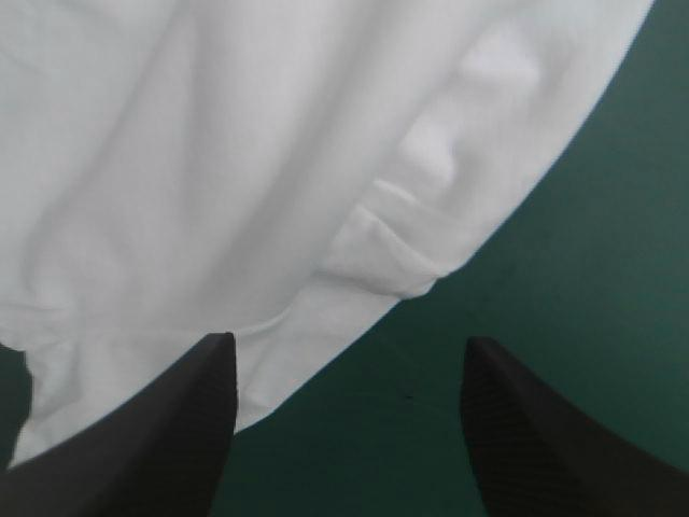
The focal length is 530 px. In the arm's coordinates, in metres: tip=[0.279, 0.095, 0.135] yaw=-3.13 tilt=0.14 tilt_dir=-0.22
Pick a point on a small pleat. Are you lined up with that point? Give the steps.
Small pleat: at (393, 253)
Spot straight below the gripper: (369, 283)
Gap right in the picture ≈ 0.007 m
Gap up in the picture ≈ 0.013 m
Picture right, in the arm's axes = (cos(yaw), sin(yaw)) = (cos(-3.13), sin(-3.13)) = (-1.000, -0.012)
Picture up, in the arm's axes = (-sin(yaw), cos(yaw)) = (0.012, -1.000)
Move = gap right × picture right + gap up × picture up = 0.007 × (-1.000, -0.012) + 0.013 × (0.012, -1.000) = (-0.007, -0.013) m
Goal = tip + move = (0.279, 0.095) + (-0.007, -0.013) = (0.272, 0.082) m
Length of the move = √((-0.007)² + (-0.013)²) = 0.015 m
Lined up (within 0.02 m)? 0.015 < 0.02, so yes
